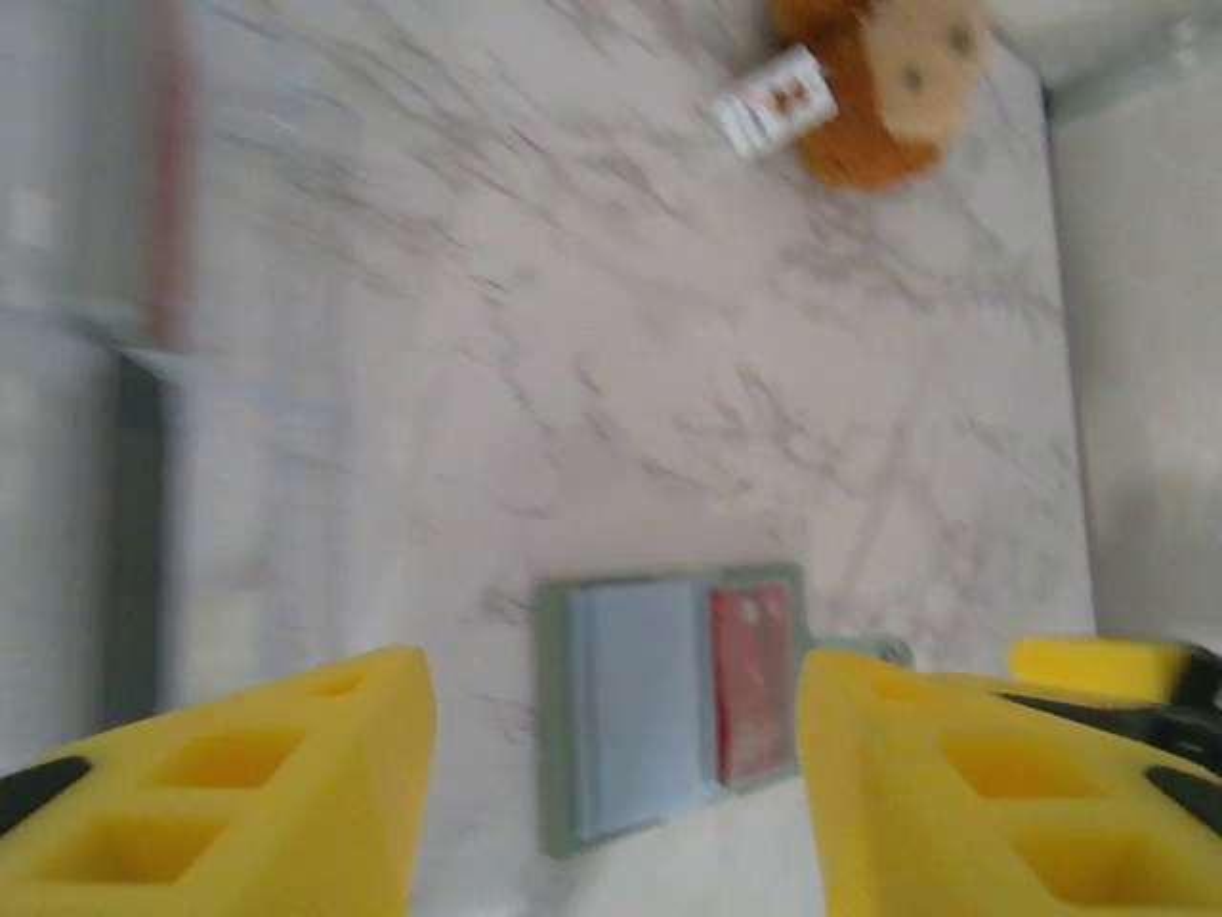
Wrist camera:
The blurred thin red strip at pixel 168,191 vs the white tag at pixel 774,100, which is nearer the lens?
The blurred thin red strip.
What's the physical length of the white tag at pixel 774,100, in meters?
0.057 m.
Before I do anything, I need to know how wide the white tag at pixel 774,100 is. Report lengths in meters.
0.040 m.
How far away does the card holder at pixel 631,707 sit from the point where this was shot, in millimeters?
301 mm.
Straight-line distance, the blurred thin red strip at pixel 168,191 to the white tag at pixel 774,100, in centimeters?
29.0 cm.
